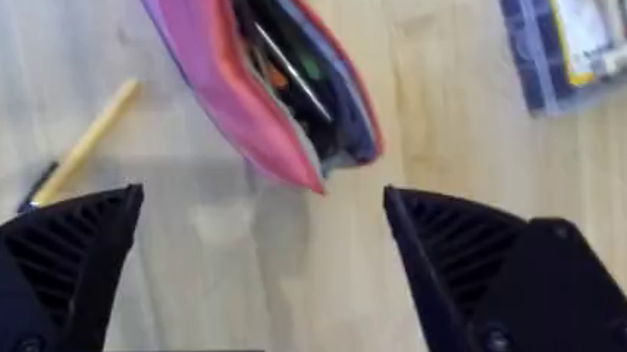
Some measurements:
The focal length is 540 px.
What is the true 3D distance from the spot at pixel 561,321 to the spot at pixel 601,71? ~0.394 m
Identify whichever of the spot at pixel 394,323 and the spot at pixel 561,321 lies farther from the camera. the spot at pixel 394,323
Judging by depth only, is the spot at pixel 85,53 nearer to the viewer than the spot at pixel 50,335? no
